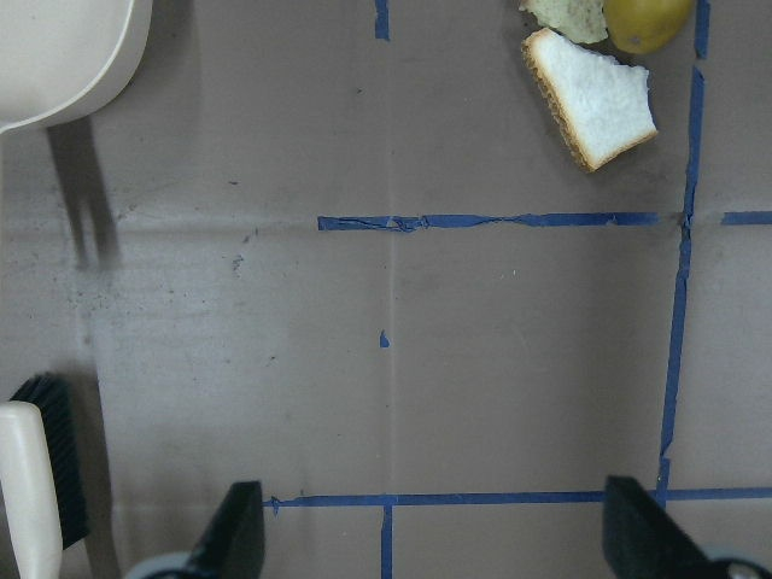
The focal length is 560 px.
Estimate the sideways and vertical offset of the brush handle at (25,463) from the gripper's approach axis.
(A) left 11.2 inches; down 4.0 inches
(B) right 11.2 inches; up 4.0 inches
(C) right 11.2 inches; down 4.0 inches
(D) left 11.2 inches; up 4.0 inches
A
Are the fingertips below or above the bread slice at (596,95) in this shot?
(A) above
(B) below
B
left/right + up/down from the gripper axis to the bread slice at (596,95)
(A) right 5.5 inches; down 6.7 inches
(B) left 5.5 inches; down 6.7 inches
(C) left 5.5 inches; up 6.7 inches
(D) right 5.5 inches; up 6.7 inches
D
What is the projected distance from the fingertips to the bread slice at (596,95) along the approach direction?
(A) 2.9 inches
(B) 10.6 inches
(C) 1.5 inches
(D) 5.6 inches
B
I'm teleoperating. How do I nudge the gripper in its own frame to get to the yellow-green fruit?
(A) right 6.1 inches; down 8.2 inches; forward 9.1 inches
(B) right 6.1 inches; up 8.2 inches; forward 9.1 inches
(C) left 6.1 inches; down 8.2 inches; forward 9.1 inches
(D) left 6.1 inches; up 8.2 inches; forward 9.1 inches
B
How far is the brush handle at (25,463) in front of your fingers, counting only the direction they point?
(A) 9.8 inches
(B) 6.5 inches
A
